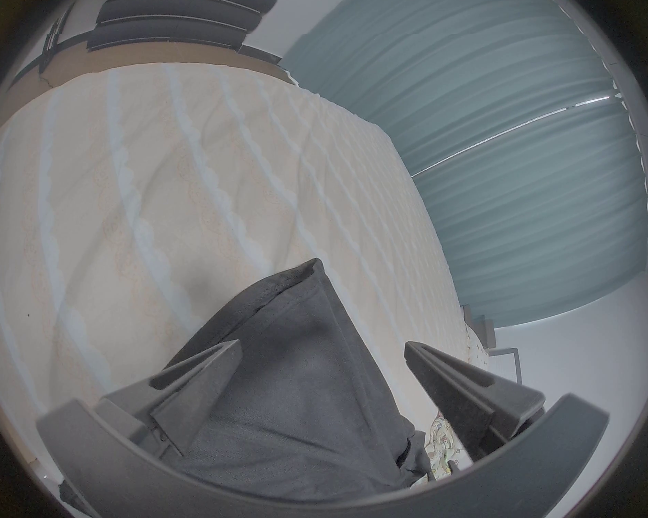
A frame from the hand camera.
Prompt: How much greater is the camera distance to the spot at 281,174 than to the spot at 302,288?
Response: 1.6 inches more distance.

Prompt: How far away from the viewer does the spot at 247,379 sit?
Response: I'd say 4.5 inches.

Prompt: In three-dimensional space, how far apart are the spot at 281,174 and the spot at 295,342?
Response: About 7.6 inches apart.

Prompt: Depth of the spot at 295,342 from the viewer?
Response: 5.9 inches or so.

